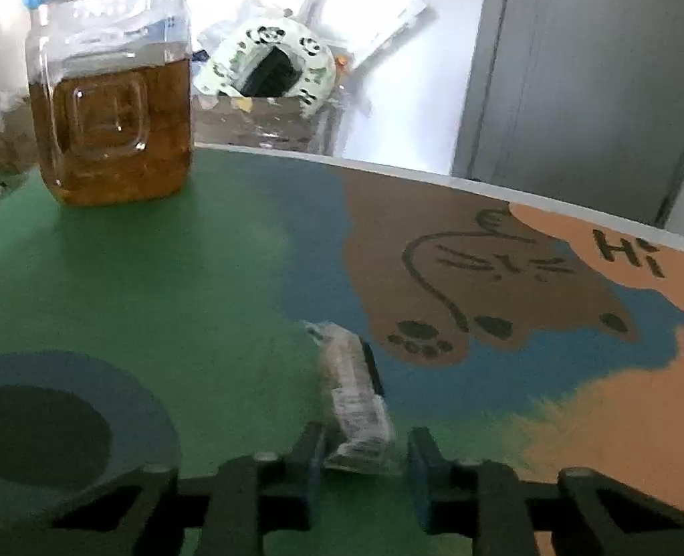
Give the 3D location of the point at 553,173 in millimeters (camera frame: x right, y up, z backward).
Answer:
(764, 393, -1672)

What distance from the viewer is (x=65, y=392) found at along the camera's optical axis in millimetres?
176

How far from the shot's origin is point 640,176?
156.4 cm

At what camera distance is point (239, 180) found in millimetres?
329

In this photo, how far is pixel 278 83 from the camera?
4.800ft

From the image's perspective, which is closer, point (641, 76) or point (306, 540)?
point (306, 540)

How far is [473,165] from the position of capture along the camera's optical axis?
1741mm

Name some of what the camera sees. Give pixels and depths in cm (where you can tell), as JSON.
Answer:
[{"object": "clear wrapper", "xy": [354, 397]}, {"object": "colourful table mat", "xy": [214, 290], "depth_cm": 23.4}, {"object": "grey door", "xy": [608, 42], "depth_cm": 134.8}]

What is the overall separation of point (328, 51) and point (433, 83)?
0.446 m

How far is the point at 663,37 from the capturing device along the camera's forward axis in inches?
49.83

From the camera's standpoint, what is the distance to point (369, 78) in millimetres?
1645

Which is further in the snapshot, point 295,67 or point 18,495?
point 295,67

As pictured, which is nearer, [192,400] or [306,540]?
[306,540]

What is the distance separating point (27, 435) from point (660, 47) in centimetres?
184.6

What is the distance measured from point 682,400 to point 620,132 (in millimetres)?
1651

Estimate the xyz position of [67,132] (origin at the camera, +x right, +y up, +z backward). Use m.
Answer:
(-0.165, 0.090, -0.257)

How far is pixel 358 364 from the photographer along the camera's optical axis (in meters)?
0.169
